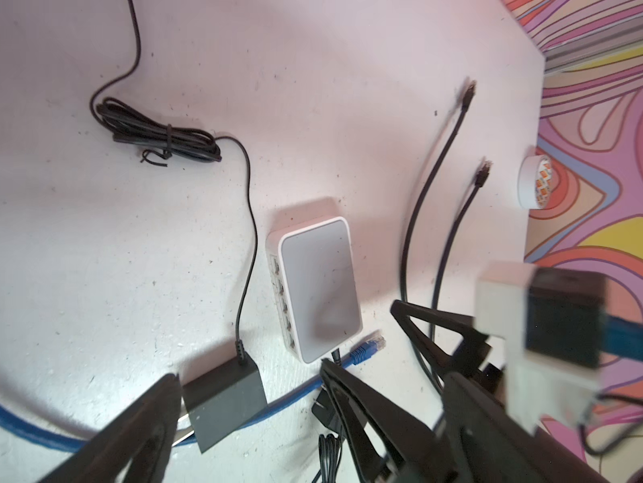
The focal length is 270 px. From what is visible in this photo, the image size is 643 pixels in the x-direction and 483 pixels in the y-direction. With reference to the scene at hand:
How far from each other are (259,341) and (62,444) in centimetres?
12.0

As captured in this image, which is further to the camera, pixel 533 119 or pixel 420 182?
pixel 533 119

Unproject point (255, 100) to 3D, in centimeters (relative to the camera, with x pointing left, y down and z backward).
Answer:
(4.8, -9.6, -19.4)

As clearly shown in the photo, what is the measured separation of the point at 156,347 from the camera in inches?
6.71

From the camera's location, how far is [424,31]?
30.2 centimetres

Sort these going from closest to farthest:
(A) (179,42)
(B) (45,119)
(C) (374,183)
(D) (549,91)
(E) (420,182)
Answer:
1. (B) (45,119)
2. (A) (179,42)
3. (C) (374,183)
4. (E) (420,182)
5. (D) (549,91)

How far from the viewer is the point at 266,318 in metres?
0.219

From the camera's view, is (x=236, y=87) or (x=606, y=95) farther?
(x=606, y=95)

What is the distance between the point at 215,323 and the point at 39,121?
14.3 cm

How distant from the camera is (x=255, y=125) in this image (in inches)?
7.69

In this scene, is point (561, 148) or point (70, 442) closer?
point (70, 442)

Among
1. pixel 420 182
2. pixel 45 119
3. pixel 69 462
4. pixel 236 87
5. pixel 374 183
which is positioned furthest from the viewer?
pixel 420 182

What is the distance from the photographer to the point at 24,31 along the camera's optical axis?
0.122 m

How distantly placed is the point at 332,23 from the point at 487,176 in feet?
0.969

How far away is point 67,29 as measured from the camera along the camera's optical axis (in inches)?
5.14

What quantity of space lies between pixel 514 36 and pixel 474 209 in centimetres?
27.3

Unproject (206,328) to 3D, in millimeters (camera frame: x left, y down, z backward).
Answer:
(82, 58, -189)

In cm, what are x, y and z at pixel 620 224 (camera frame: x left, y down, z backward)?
(-52.0, -2.7, -49.0)

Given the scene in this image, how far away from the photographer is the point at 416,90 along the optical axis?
30.3 cm

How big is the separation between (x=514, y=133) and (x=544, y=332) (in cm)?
46.3

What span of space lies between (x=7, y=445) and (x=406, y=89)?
389 mm

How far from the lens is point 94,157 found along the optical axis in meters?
0.142

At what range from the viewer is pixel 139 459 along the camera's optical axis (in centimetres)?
7.3
